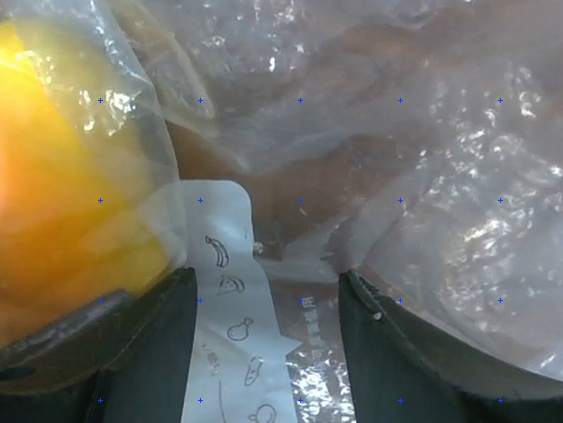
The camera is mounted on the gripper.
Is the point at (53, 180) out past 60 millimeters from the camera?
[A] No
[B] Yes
B
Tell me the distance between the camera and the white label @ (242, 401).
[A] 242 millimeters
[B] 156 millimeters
B
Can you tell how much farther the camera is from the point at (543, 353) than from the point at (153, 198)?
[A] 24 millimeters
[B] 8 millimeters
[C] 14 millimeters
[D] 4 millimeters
A
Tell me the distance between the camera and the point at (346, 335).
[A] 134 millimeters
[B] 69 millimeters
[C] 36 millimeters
A
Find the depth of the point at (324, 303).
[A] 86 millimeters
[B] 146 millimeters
B
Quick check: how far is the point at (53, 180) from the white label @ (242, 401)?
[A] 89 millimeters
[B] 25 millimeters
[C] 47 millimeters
A
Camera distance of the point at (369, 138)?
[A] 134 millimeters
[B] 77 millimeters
A
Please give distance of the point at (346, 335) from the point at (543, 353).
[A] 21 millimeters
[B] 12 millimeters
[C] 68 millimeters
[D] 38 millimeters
C
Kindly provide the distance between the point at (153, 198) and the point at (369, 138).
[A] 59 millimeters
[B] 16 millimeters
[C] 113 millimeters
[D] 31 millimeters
A
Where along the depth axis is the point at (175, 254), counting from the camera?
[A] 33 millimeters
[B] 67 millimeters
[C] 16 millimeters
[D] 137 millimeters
D
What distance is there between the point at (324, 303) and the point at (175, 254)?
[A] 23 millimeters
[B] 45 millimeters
B
